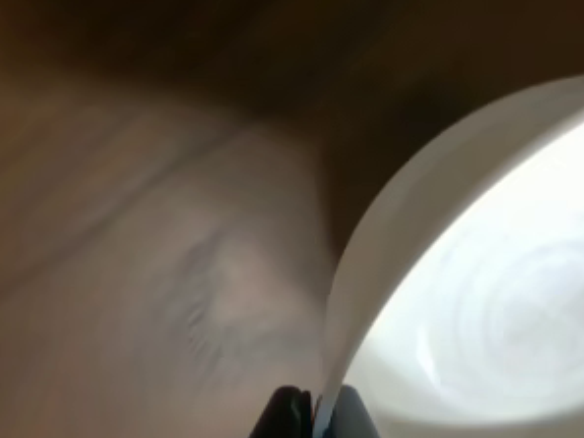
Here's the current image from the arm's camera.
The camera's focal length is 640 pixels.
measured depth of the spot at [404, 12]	13 centimetres
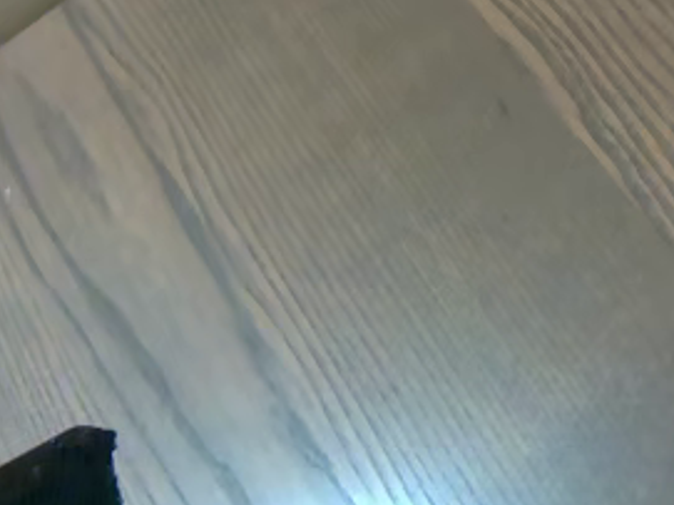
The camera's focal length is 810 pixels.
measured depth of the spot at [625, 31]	39 centimetres
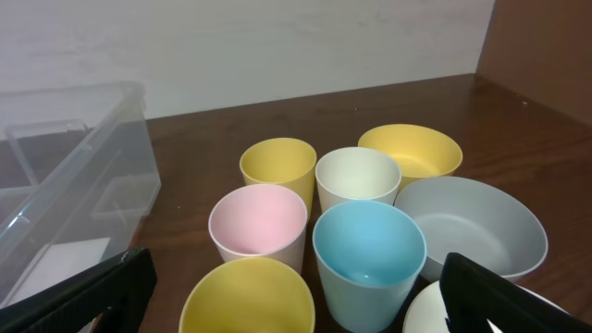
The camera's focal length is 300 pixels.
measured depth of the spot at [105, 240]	28 centimetres
